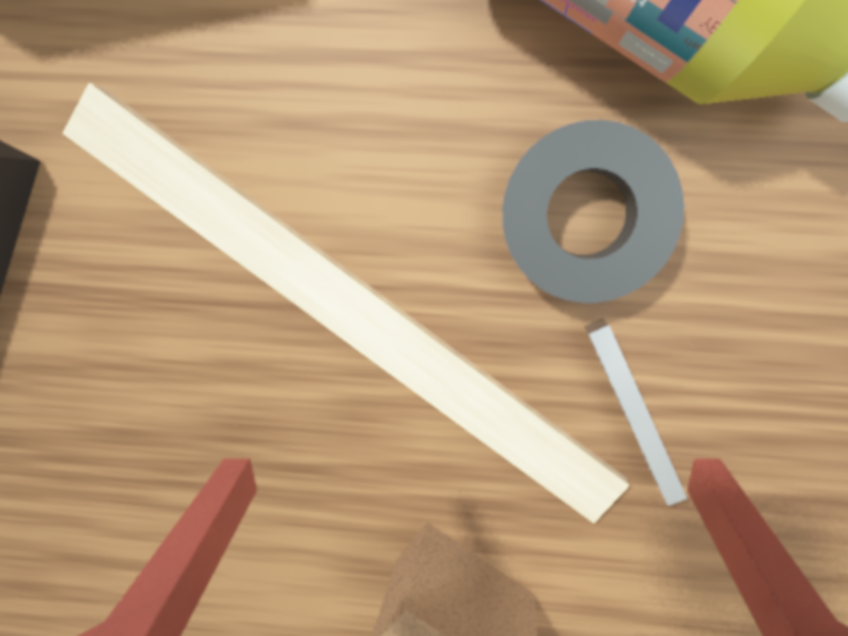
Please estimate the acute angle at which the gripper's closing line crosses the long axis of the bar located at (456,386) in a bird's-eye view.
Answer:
37 degrees
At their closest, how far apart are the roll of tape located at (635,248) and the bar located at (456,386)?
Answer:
4 cm
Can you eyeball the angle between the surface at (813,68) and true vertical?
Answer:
32 degrees
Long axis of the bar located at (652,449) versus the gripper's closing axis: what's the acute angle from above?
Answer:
64 degrees
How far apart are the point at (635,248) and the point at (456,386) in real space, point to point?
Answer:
9 cm
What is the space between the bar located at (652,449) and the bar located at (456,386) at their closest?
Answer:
1 cm
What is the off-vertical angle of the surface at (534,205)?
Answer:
90 degrees
